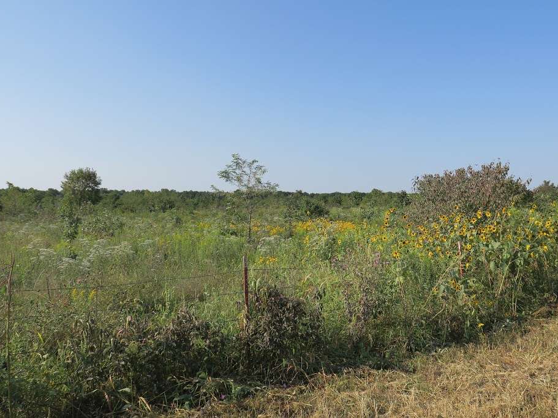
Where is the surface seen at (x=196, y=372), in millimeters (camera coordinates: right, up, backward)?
(-706, -1410, -3519)

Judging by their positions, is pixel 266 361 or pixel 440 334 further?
pixel 440 334

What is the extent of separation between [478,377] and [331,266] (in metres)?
2.60

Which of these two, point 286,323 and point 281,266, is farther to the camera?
point 281,266

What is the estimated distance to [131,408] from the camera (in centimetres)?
316

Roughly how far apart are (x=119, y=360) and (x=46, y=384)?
516mm

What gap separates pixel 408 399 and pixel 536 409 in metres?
0.91

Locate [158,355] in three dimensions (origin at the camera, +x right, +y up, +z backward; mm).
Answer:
(-995, -1210, -3381)

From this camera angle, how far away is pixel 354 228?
439 inches

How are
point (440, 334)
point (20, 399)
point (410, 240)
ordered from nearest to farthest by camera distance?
point (20, 399), point (440, 334), point (410, 240)

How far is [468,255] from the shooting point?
205 inches

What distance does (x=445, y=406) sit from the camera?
307cm

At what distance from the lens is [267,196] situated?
11.4 metres

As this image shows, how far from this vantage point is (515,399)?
10.1ft

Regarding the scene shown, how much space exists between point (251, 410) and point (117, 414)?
103 cm

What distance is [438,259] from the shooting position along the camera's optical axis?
17.3 ft

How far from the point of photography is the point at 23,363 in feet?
10.6

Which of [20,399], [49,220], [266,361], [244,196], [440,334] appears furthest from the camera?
[49,220]

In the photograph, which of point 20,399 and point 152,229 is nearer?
point 20,399

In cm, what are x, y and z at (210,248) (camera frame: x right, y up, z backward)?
(-142, -83, -847)

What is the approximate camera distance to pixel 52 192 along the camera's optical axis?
127ft

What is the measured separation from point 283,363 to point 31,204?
78.8 ft

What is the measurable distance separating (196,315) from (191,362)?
0.52 meters
